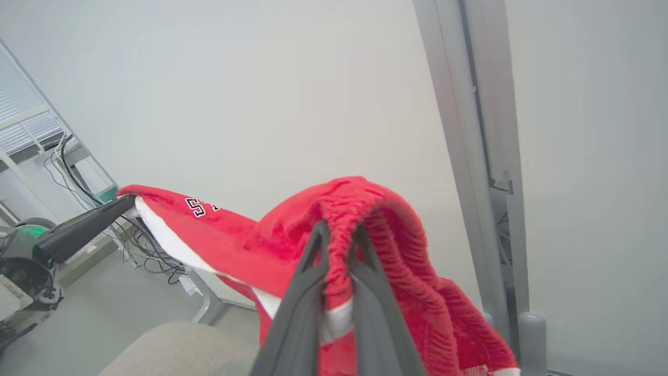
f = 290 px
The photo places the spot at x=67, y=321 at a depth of 132.2 centimetres.
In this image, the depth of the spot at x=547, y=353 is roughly 44.1 centimetres.
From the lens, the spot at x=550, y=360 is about 44.7 centimetres away.
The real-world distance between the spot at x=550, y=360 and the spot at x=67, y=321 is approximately 182.8 centimetres.
